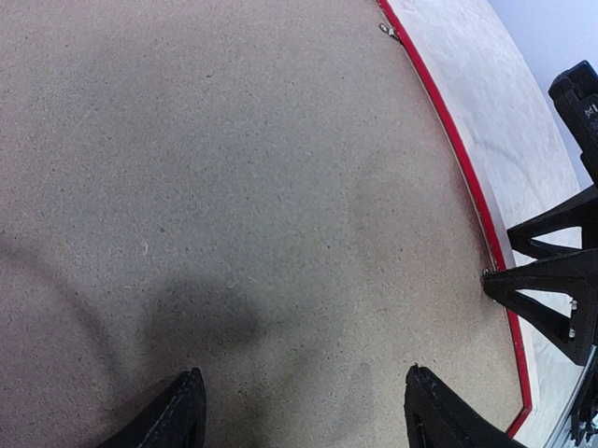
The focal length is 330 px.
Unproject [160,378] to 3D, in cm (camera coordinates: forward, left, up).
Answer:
(9.2, 4.5, -4.9)

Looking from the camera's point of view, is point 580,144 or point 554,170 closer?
point 580,144

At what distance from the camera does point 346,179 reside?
147 mm

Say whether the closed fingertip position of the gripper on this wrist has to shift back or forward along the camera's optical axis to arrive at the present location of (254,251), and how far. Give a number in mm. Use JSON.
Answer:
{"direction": "forward", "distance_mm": 24}

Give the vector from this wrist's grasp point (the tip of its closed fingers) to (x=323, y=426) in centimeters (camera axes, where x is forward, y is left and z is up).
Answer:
(1.9, -0.8, -2.9)

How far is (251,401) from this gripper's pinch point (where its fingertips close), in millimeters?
23

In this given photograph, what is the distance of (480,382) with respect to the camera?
165 mm

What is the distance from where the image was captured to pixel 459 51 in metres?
0.271

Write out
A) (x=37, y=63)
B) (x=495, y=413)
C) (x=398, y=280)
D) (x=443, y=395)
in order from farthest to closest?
(x=495, y=413)
(x=398, y=280)
(x=37, y=63)
(x=443, y=395)

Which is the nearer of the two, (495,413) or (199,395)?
(199,395)

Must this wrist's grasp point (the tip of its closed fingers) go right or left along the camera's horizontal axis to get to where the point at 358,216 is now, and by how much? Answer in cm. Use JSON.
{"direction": "right", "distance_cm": 2.5}

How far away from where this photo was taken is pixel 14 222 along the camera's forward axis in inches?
3.16

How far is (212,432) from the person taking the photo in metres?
0.094

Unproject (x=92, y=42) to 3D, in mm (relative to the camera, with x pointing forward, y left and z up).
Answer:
(105, 88, 77)

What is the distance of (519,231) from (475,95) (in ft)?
0.476

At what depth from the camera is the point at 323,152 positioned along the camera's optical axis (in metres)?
0.144

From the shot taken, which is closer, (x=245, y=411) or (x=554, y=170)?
(x=245, y=411)

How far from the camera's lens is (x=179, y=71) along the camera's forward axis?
121mm

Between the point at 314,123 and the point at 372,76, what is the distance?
6.1cm

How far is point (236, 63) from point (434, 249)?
0.135 m

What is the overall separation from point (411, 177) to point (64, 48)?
0.179m

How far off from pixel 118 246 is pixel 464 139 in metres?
0.215

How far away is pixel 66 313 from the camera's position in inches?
3.27

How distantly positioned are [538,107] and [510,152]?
194 millimetres

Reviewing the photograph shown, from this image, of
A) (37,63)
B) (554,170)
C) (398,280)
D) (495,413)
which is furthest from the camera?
(554,170)

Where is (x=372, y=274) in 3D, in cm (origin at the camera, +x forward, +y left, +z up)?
(14.1, -3.2, -2.2)

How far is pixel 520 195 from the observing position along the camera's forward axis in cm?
25.5
